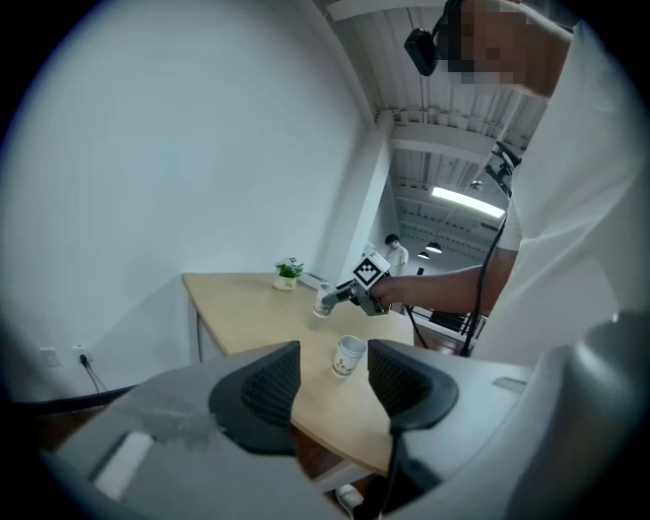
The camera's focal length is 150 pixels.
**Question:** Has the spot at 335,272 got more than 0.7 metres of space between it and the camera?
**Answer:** Yes

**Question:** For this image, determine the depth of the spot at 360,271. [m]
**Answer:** Approximately 0.367 metres

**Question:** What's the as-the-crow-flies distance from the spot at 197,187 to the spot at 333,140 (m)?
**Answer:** Approximately 1.071 metres

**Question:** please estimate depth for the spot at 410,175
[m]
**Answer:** Approximately 2.352 metres

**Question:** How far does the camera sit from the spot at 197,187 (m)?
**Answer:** Approximately 0.505 metres

